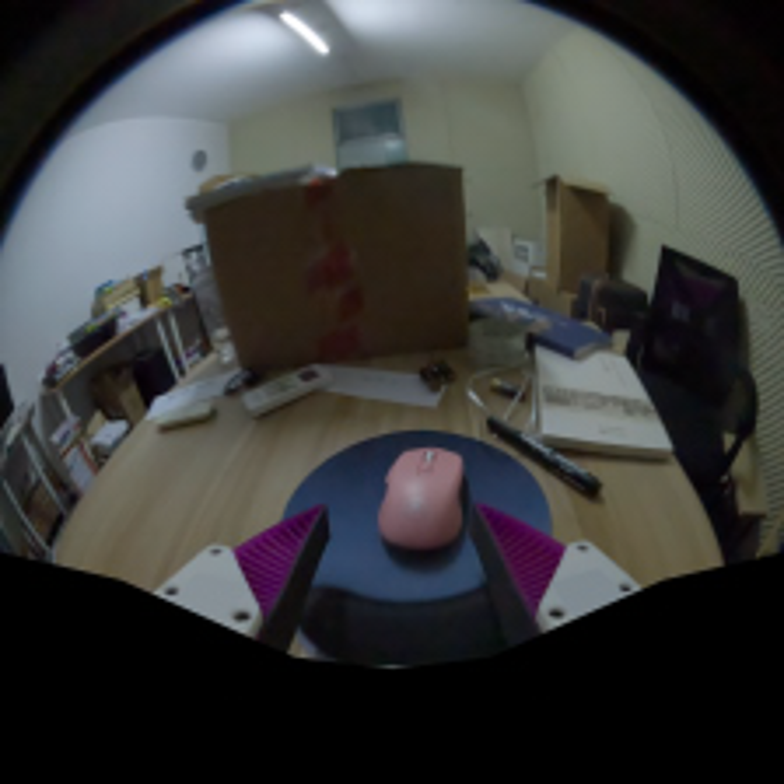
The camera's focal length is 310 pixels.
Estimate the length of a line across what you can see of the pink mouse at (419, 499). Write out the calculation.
True span ≈ 5.7 cm
Endpoints: (383, 497), (460, 502)
Span in the image = √((460 - 383)² + (502 - 497)²) = 77 px
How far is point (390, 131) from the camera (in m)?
2.66
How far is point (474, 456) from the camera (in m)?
0.29
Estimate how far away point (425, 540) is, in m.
0.20
